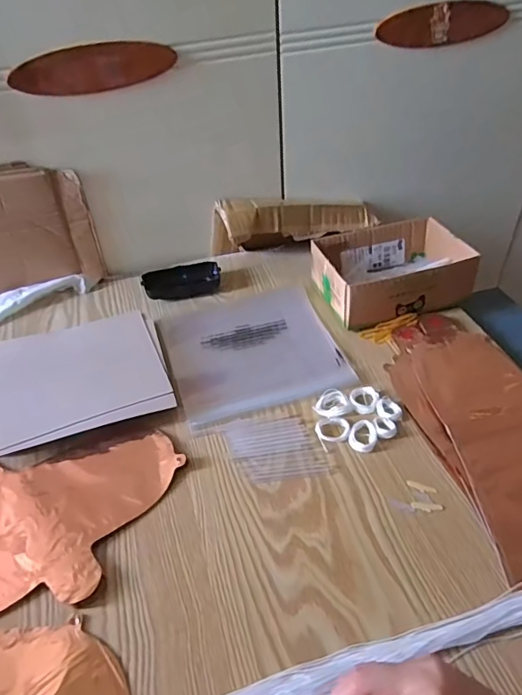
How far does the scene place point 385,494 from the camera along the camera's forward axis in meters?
0.469

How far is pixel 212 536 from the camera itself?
0.444 meters

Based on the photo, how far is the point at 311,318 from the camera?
2.182 feet

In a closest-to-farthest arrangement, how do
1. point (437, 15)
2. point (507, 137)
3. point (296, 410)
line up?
point (296, 410) → point (437, 15) → point (507, 137)

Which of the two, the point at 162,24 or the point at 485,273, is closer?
the point at 162,24

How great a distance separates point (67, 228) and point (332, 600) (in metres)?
0.597

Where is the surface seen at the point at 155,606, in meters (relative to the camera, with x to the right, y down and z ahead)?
(-0.087, 0.215, 0.403)

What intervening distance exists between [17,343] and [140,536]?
324 millimetres

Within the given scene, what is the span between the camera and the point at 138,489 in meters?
0.482

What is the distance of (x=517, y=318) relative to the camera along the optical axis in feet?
2.234

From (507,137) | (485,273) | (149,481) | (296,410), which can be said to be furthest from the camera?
(485,273)

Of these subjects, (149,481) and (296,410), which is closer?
(149,481)

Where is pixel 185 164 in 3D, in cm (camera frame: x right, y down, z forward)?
(-10.8, -26.3, 72.7)

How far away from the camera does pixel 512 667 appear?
1.174ft

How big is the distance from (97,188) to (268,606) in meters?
0.577

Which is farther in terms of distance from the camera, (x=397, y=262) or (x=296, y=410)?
(x=397, y=262)

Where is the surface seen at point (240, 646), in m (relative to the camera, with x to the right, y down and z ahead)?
(-0.016, 0.233, 0.377)

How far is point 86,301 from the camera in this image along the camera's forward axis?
733 mm

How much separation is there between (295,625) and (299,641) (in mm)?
12

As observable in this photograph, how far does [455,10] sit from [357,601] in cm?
74.2

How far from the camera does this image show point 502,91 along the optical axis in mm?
809

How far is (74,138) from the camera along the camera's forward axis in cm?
65.2

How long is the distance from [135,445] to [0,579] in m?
0.167
